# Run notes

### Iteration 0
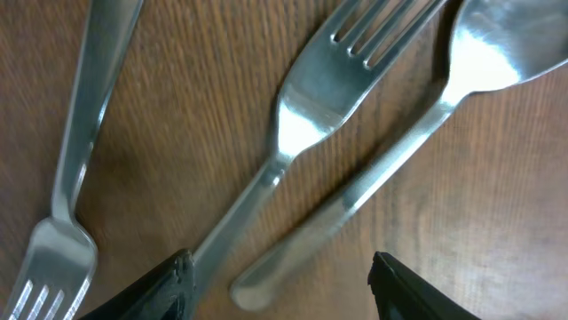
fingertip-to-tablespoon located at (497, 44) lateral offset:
right by 7.0 cm
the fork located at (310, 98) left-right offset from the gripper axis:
right by 1.0 cm

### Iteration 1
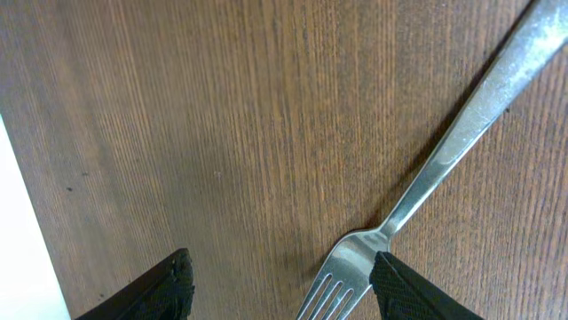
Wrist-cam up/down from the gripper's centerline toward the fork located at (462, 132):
up
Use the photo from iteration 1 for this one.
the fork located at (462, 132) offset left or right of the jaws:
right by 7.5 cm

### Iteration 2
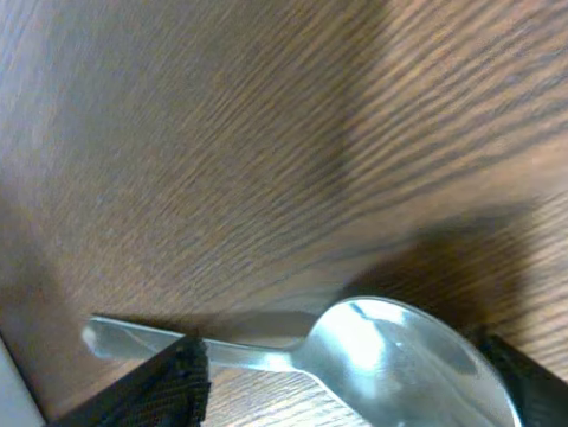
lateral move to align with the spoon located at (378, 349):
right by 1.1 cm
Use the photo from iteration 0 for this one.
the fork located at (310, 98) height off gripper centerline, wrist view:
up by 4.9 cm
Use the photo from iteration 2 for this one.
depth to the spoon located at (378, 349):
10.4 cm
